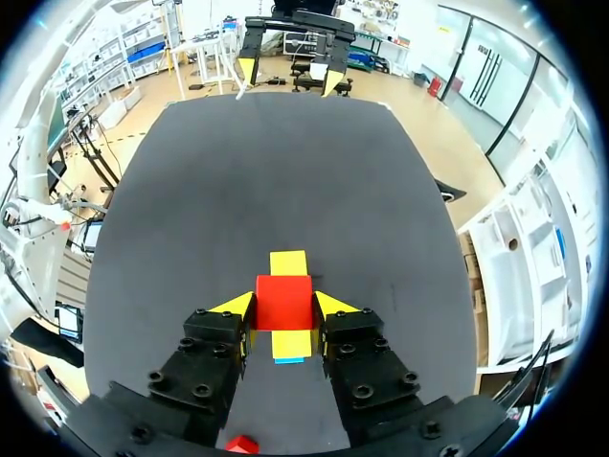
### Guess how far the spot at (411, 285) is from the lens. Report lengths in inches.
10.4

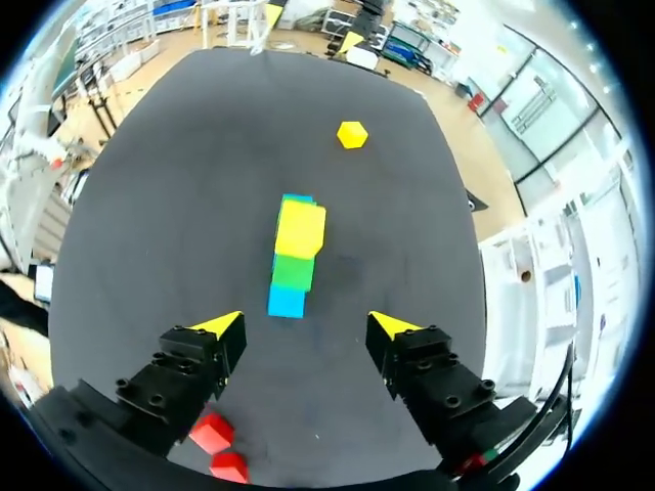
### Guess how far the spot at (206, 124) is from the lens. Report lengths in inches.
10.5

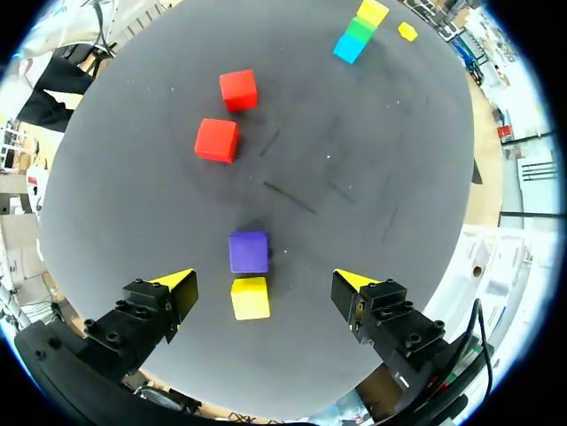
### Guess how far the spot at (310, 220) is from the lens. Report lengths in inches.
7.0

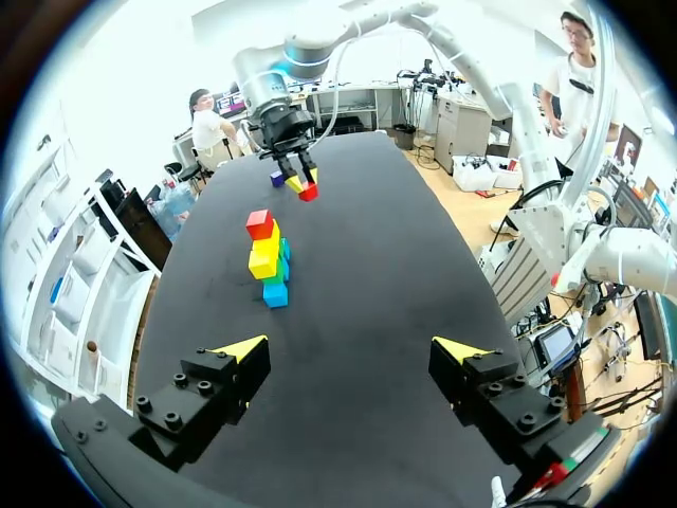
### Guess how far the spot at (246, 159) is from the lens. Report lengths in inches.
29.5

